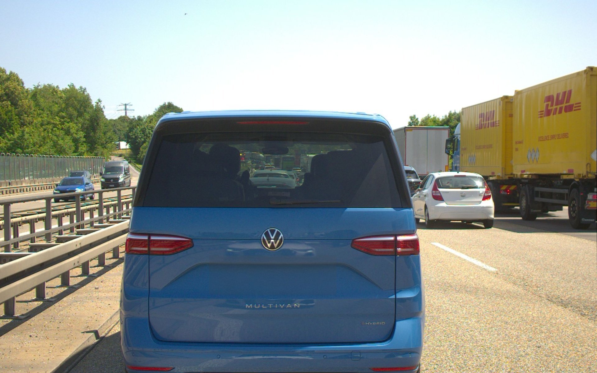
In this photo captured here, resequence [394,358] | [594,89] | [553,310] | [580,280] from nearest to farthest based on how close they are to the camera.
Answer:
[394,358], [553,310], [580,280], [594,89]

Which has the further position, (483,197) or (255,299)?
(483,197)

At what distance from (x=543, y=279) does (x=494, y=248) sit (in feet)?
18.6

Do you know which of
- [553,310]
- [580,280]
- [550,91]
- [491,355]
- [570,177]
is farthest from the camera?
[550,91]

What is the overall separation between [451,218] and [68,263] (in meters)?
17.9

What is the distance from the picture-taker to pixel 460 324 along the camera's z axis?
34.3ft

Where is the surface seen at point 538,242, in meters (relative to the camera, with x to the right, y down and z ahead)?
(4.98, 1.23, 21.98)

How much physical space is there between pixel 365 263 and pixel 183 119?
64.8 inches

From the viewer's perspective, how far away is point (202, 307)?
241 inches

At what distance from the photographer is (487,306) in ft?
38.6

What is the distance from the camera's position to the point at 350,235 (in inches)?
241

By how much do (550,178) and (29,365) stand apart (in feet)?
86.6

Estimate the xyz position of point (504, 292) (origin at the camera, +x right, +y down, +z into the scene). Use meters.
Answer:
(2.58, 1.35, 13.21)

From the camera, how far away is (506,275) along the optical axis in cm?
1535

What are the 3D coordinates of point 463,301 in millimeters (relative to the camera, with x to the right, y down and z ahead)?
(1908, 1358, 12209)

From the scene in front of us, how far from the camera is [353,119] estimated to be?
6466mm

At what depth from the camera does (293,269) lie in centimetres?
613

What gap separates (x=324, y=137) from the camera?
6277 mm

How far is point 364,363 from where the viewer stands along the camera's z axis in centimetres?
608

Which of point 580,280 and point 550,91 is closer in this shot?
point 580,280

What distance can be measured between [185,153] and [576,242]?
55.9 feet

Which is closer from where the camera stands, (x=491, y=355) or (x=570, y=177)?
(x=491, y=355)

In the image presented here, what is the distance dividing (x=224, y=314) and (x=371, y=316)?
0.85 m
